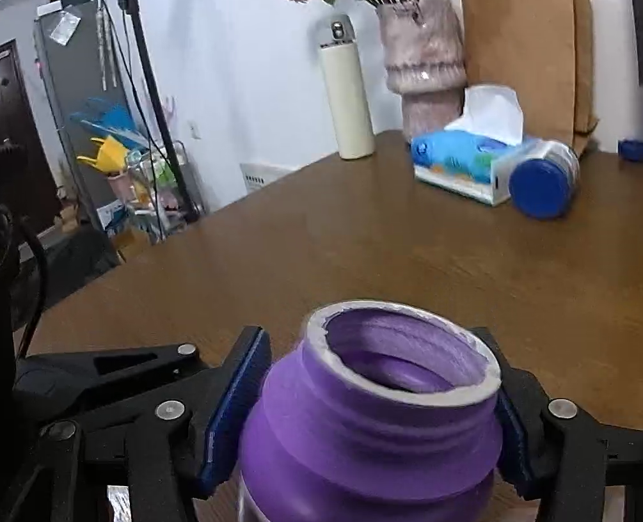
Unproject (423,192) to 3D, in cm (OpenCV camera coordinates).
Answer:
(12.3, -8.2, 45.8)

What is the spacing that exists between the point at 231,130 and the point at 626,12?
4.076ft

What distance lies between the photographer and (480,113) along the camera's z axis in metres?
0.416

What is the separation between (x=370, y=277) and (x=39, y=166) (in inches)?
165.20

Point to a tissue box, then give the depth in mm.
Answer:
(474, 166), 382 mm

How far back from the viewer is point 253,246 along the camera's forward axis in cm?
43.7

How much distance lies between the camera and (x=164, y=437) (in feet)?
0.242

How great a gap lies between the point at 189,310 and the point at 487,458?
32.5 cm

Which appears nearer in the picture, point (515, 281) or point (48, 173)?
point (515, 281)

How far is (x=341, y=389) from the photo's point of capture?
0.065 m

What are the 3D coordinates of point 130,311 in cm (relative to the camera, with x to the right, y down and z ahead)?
(-20.2, 5.6, 37.7)

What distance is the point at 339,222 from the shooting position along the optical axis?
0.441m

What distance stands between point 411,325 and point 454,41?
561mm

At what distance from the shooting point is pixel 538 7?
36.7 cm

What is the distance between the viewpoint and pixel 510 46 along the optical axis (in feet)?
1.403

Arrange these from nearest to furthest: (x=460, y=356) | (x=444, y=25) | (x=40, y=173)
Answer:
(x=460, y=356)
(x=444, y=25)
(x=40, y=173)

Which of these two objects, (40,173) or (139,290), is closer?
(139,290)

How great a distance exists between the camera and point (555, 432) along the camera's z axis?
2.63 inches
